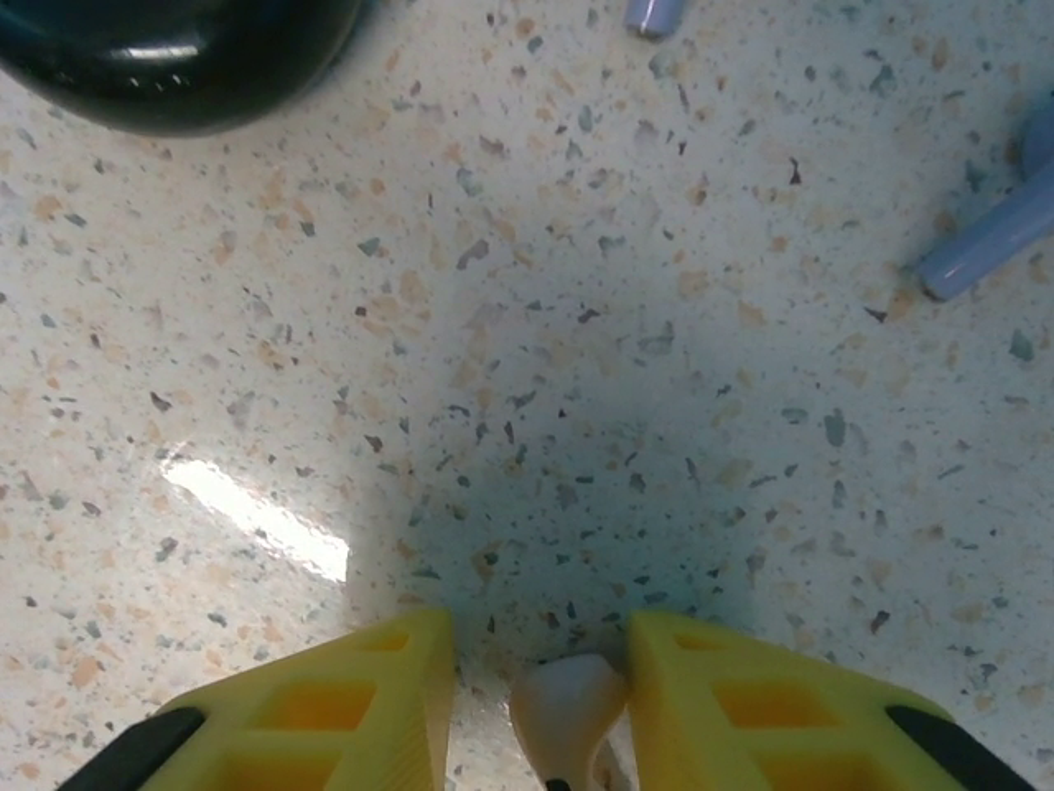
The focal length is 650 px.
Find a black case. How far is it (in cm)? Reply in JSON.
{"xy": [165, 56], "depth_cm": 6.7}
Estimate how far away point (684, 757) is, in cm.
6.1
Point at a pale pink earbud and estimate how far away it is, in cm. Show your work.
Location: (570, 706)
Edge pixels: (513, 721), (615, 721)
Size in pixels = 615 - 513 = 102 px
Physical size ≈ 1.4 cm
Depth = focal length × physical size / size in pixels = 650 × 1.4 / 102 = 8.9 cm
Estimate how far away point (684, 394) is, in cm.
8.8
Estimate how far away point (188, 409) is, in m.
0.09
